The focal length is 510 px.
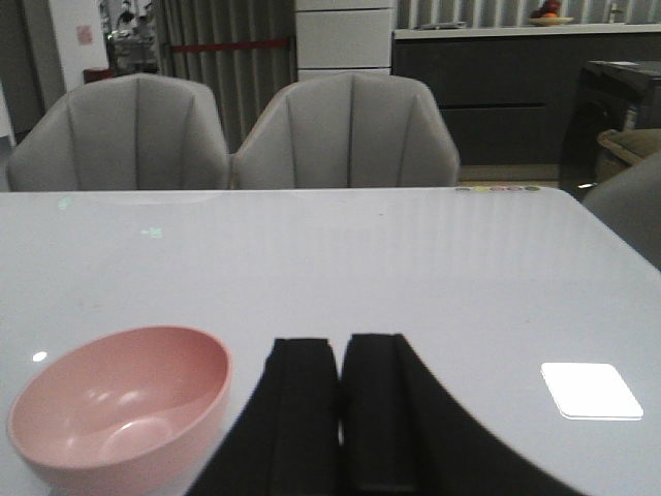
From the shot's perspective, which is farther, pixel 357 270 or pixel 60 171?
pixel 60 171

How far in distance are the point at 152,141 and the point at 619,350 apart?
104.2cm

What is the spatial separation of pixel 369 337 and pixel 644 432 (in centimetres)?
33.8

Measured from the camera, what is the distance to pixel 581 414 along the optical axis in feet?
1.217

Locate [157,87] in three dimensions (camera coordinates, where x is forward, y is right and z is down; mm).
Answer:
(1186, -394, -345)

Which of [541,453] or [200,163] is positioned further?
[200,163]

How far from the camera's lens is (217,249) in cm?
66.9

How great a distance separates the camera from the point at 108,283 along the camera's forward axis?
0.591 meters

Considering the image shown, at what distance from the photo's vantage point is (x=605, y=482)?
1.042ft

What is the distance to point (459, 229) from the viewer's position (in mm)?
701

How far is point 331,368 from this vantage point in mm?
99

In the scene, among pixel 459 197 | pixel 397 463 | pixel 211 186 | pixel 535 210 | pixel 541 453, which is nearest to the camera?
pixel 397 463

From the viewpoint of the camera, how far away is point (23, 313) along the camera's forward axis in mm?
536

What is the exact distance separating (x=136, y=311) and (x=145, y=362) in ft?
0.527

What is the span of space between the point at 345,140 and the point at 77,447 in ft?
3.014

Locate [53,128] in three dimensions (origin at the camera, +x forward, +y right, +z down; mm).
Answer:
(1138, -609, -238)

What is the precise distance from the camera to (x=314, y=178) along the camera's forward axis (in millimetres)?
1161

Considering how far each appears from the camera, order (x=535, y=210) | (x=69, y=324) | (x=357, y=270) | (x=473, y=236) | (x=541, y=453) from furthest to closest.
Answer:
(x=535, y=210) > (x=473, y=236) > (x=357, y=270) > (x=69, y=324) > (x=541, y=453)

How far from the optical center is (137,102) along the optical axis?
1.196m

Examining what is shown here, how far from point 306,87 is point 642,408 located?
0.950 m

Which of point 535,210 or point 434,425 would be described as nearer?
point 434,425

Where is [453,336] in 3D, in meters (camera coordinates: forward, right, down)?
(0.469, 0.116, 0.092)

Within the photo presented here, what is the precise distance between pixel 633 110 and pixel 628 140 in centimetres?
15.9
